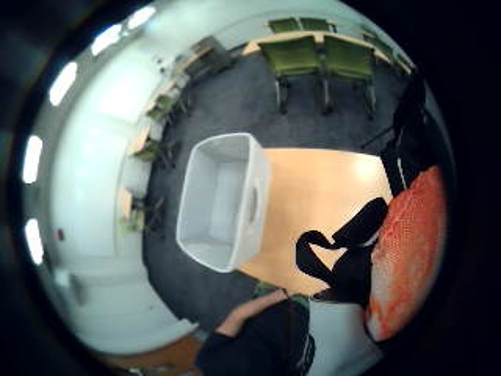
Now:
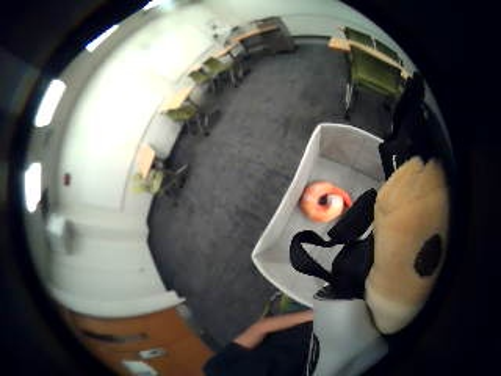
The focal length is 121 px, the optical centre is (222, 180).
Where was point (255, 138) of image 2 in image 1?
hidden
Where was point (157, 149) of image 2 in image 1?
[133, 190]
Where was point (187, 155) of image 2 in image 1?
[161, 190]
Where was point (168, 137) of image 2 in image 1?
[141, 176]
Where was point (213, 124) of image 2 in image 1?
[176, 155]
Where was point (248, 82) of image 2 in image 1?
[198, 108]
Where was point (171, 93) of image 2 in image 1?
[134, 135]
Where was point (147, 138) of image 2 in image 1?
[123, 182]
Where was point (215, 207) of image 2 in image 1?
hidden
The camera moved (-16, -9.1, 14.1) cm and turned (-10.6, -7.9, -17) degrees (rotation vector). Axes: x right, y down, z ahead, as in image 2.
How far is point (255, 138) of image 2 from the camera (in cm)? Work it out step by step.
Same point in image 1: hidden, so can't triangulate
Depth by eye ≈ 136.4 cm
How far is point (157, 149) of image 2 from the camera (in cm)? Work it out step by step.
Same point in image 1: (133, 190)
Lens distortion: too large to triangulate
Depth by eye ≈ 214.9 cm
